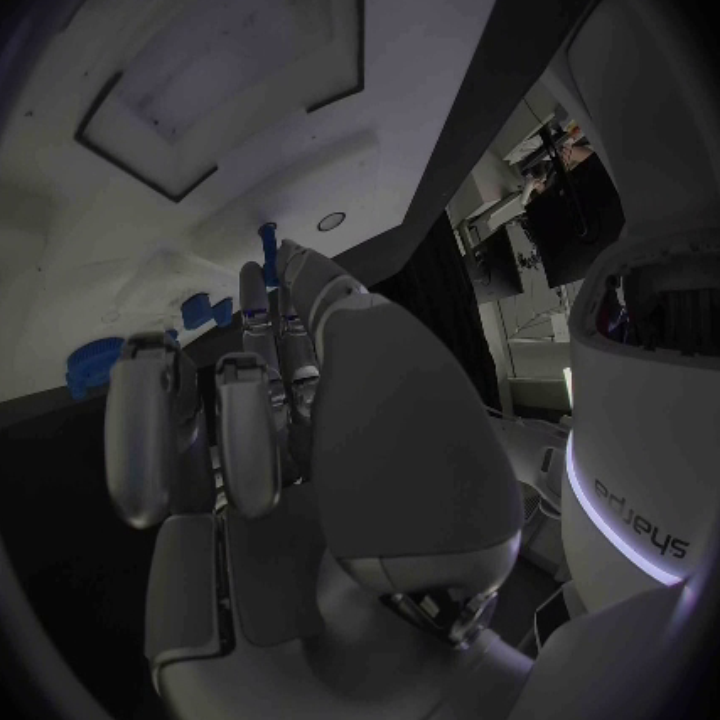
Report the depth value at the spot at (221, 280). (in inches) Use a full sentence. From where the picture was taken, the spot at (221, 280) is about 6 in away.
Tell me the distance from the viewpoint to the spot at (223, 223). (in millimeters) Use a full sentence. The depth of the spot at (223, 223) is 94 mm.
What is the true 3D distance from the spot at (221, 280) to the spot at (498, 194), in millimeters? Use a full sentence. The actual distance between the spot at (221, 280) and the spot at (498, 194) is close to 1615 mm.
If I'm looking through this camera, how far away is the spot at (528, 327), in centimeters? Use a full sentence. Along the camera's viewing axis, the spot at (528, 327) is 299 cm out.
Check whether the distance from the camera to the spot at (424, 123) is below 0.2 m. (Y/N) Y
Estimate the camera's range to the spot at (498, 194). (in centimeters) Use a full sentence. The distance from the camera to the spot at (498, 194) is 115 cm.
